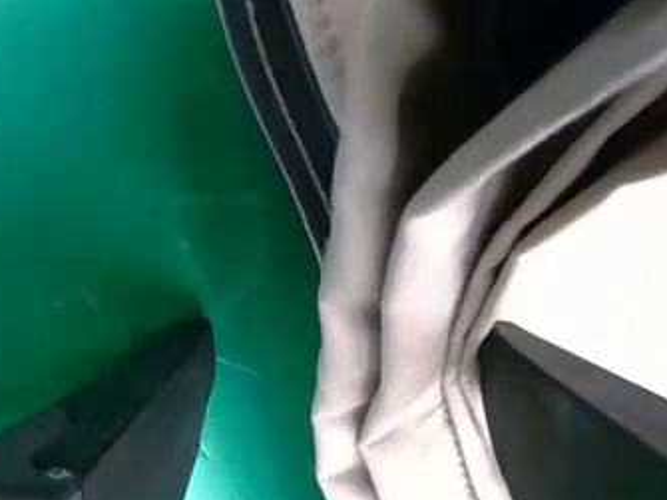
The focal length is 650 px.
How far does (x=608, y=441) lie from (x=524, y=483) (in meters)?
0.02

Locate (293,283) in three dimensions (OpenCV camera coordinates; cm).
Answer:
(-0.8, 0.6, 12.1)

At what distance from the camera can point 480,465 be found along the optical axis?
12.0cm

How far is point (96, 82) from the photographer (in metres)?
0.09

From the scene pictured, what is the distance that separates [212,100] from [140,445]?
0.06 meters

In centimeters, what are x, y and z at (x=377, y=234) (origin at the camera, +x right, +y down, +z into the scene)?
(0.6, -0.2, 9.7)

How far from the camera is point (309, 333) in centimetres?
12.6

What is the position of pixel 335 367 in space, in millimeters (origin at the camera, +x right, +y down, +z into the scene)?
(0, 19, 104)

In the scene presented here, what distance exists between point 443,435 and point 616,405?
44 mm

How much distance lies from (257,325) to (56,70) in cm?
5.6

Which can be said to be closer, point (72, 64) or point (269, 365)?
point (72, 64)

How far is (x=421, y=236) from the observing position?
9.2 centimetres

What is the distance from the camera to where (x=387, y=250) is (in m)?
0.10

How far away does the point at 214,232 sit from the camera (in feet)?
0.35

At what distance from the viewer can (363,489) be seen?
115mm

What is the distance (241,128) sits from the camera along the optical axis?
0.350 ft

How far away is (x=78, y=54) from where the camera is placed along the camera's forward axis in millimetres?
85

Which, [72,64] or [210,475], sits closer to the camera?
[72,64]

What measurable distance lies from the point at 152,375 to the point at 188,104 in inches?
1.71
